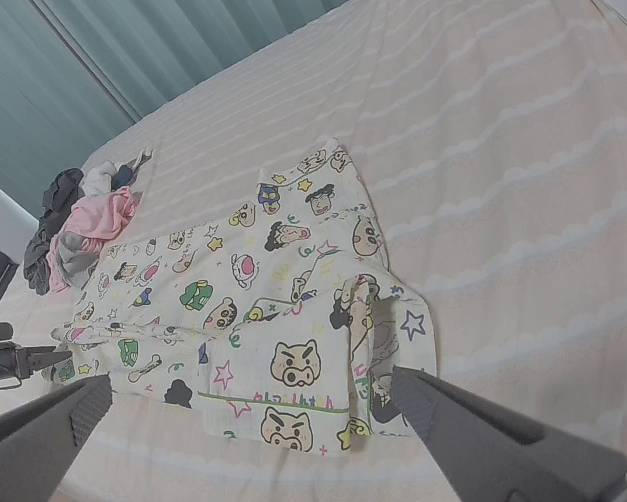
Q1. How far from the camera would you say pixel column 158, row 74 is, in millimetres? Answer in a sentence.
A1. Pixel column 158, row 74 is at a depth of 1340 millimetres.

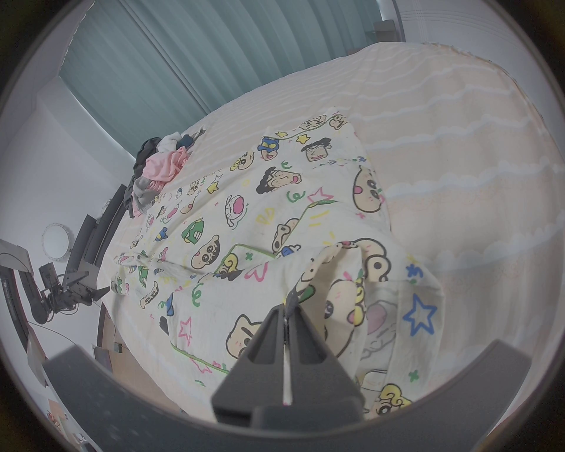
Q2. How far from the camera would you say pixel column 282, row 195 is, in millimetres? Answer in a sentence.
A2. Pixel column 282, row 195 is at a depth of 176 millimetres.

